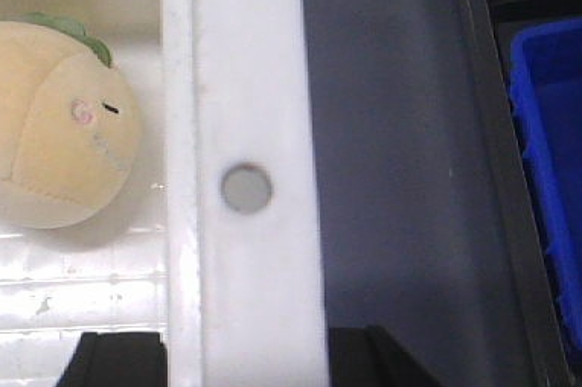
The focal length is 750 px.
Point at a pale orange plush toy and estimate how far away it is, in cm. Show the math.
Pixel: (19, 115)
Edges: (5, 22), (33, 226)
Size in the image = sqrt((33 - 5)**2 + (226 - 22)**2) = 206 px
Actual size ~ 7.6 cm
Distance = focal length * actual size / size in the image = 750 * 7.6 / 206 = 27.7 cm
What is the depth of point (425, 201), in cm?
107.3
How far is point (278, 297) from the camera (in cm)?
9.0
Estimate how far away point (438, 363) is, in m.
1.04
